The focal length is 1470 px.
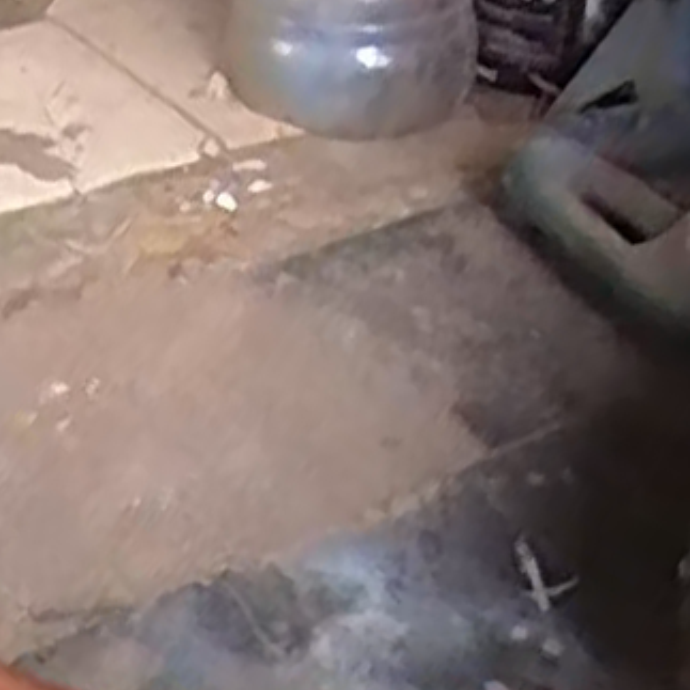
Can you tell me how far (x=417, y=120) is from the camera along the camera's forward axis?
1.38 m

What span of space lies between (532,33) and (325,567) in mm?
672

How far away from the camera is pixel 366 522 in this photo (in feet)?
3.20

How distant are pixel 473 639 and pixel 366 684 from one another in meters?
0.07

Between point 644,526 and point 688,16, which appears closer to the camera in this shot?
point 644,526

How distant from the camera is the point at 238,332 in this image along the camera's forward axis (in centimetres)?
113.3

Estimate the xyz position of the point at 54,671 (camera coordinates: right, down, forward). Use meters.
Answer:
(-0.167, 0.188, 0.830)

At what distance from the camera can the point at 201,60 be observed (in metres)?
1.49

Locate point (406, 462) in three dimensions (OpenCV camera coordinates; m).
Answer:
(0.042, 0.081, 1.021)

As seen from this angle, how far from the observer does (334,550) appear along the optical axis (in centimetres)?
92.4

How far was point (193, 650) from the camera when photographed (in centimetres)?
83.6

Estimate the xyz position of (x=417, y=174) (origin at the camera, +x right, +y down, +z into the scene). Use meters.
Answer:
(0.063, -0.151, 1.332)

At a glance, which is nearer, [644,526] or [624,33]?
[644,526]

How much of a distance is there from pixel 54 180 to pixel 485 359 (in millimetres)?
460

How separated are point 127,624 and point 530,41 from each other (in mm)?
766

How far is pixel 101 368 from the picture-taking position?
108.7cm

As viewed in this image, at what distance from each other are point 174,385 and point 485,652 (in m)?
0.32

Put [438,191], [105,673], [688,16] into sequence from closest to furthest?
[105,673]
[688,16]
[438,191]

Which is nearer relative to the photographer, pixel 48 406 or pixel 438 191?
pixel 48 406

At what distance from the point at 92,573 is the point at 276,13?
62.8 centimetres

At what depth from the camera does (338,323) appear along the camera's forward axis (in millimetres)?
1139

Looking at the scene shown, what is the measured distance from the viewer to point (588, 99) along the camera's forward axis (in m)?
1.27

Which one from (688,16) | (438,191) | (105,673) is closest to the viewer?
(105,673)
